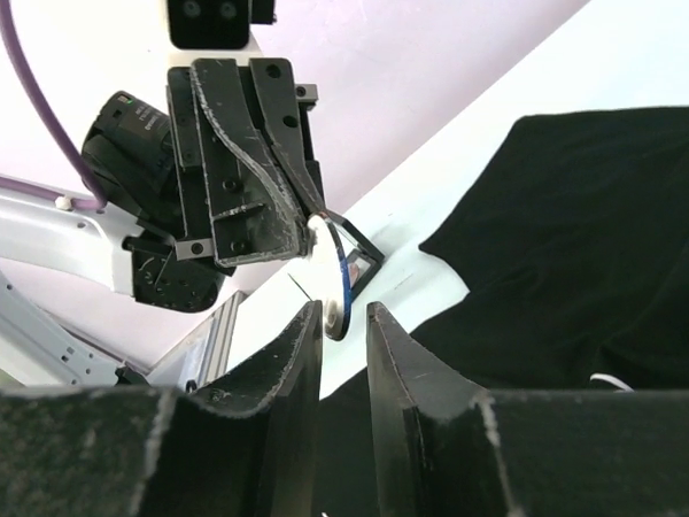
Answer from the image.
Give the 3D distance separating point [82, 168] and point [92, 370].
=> 27.9 centimetres.
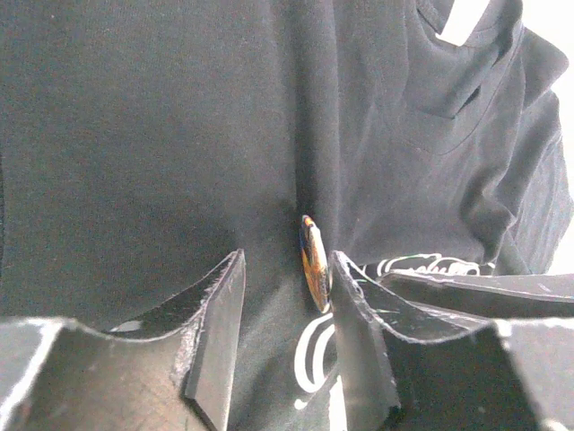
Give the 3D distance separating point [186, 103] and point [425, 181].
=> 16.9 centimetres.
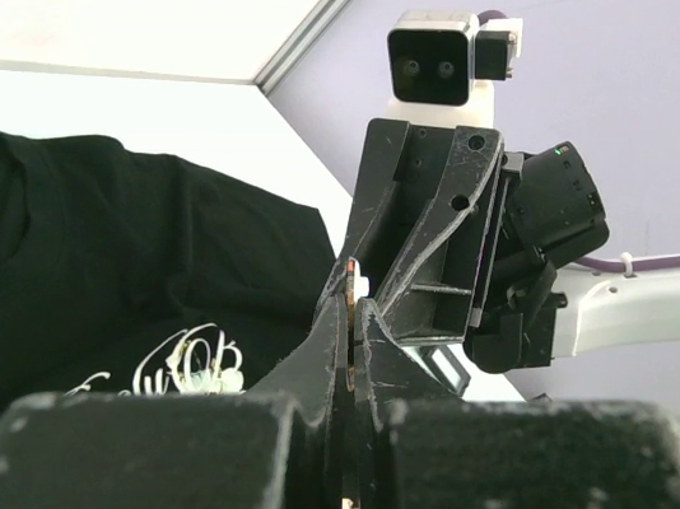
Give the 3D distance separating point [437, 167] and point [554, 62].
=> 57.2 centimetres.
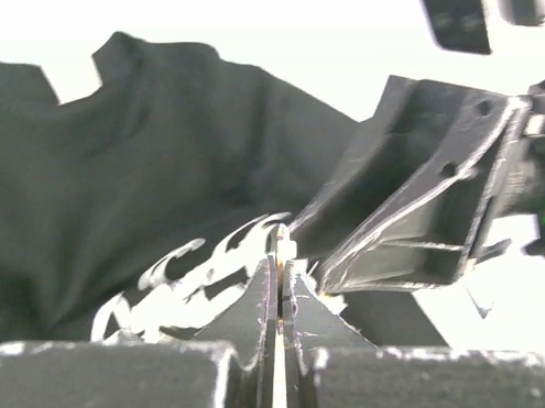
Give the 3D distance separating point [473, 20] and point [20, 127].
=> 27.2 centimetres.
